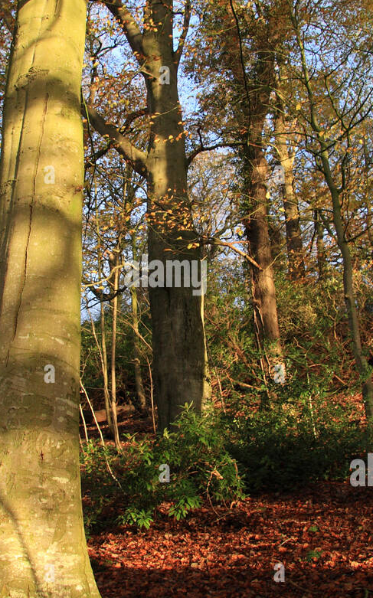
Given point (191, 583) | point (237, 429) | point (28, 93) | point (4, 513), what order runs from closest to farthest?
point (4, 513), point (28, 93), point (191, 583), point (237, 429)

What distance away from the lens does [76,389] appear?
332 centimetres

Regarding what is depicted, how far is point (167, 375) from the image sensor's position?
29.4 ft

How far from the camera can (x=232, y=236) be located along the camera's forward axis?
443 inches

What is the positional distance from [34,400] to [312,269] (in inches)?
501

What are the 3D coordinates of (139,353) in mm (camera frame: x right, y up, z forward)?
(-1126, -1307, 14007)

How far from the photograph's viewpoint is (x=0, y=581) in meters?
2.84

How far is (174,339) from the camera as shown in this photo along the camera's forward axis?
9027 mm

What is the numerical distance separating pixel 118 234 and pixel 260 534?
5.18 meters

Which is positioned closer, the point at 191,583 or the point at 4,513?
the point at 4,513

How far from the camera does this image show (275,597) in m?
4.31

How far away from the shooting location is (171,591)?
16.1ft

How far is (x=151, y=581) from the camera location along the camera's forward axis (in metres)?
5.23

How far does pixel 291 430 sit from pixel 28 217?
5.63 meters

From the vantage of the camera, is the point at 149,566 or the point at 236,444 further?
the point at 236,444

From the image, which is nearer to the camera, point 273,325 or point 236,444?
point 236,444

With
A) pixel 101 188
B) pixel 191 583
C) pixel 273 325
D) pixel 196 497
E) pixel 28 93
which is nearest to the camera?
pixel 28 93

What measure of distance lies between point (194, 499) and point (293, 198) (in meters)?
10.0

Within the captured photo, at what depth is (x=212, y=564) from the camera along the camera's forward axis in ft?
17.8

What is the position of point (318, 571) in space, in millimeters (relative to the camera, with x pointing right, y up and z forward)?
(1045, -2171, 4673)

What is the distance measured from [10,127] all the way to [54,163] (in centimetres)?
39

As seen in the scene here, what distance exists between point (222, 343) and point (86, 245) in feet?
12.6

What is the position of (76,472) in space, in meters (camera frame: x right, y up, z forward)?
(-0.60, -0.95, 3.19)
